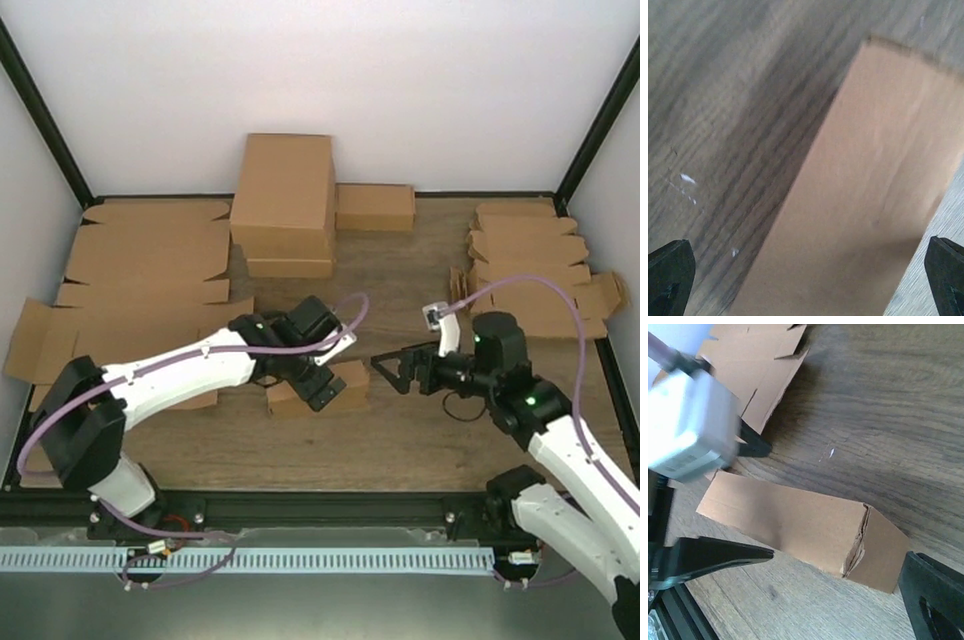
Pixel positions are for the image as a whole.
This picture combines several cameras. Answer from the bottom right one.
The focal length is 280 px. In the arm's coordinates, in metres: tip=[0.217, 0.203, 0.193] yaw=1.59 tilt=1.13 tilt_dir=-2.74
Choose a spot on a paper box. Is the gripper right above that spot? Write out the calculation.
Paper box: at (793, 521)
Spot straight below the gripper: (918, 610)
Offset right in the image ≈ -0.053 m
Offset up in the image ≈ 0.058 m
Image right, in the arm's axes = (cos(yaw), sin(yaw)) = (cos(1.59), sin(1.59)) = (-0.019, 1.000)
Image up, in the arm's axes = (-sin(yaw), cos(yaw)) = (-1.000, -0.019)
Move = offset right × image right + offset up × image up = -0.053 × (-0.019, 1.000) + 0.058 × (-1.000, -0.019) = (-0.057, -0.054) m
New position = tip + move = (0.217, 0.203) + (-0.057, -0.054) = (0.160, 0.149) m
Distance to move = √((-0.057)² + (-0.054)²) = 0.079 m
Lined up (within 0.02 m)? 0.079 ≥ 0.02, so no
